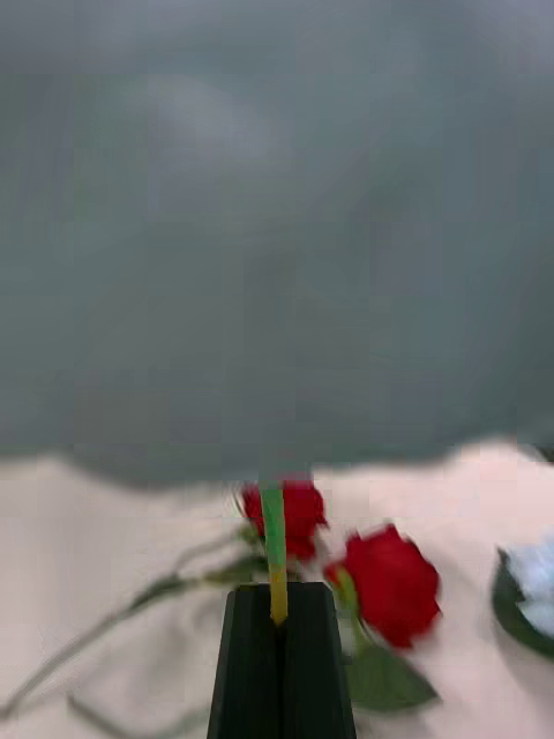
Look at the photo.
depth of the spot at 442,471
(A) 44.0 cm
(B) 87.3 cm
A
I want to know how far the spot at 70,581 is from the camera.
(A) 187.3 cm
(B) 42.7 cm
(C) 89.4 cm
B
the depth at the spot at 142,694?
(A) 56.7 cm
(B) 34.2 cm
B
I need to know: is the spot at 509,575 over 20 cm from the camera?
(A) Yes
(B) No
A
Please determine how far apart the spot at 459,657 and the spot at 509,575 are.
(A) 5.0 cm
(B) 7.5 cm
B
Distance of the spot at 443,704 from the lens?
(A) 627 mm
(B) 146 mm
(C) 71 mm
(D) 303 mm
D
